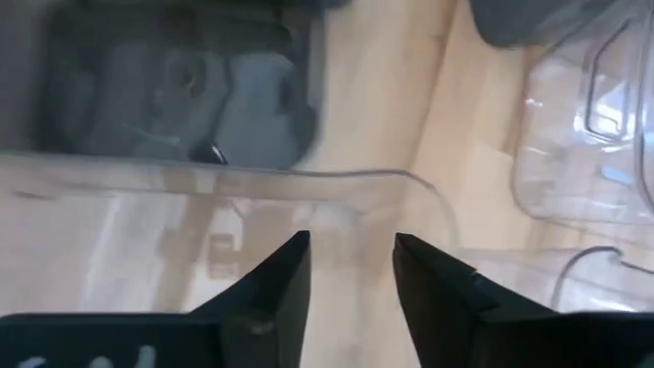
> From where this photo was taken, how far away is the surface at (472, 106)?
28.4cm
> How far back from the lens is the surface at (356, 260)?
25.9cm
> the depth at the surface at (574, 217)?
29.4cm
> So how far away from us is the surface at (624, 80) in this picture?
31.2cm
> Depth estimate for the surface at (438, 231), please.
27.4cm
